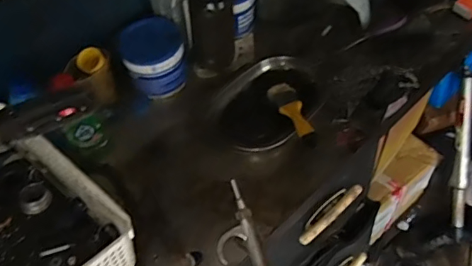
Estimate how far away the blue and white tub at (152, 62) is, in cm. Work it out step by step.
Edges: (153, 16), (153, 99)
Actual span parallel to the image plane ~ 14.0 cm
Apparent span = 99 - 16 = 83 px
Focal length ~ 490 px
Distance from the camera = focal length * actual span / apparent span = 490 * 14.0 / 83 = 82.7 cm
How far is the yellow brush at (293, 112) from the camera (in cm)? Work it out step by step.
Edges: (270, 87), (316, 144)
Actual span parallel to the image plane ~ 11.4 cm
Apparent span = sqrt((316 - 270)**2 + (144 - 87)**2) = 73 px
Distance from the camera = focal length * actual span / apparent span = 490 * 11.4 / 73 = 76.5 cm
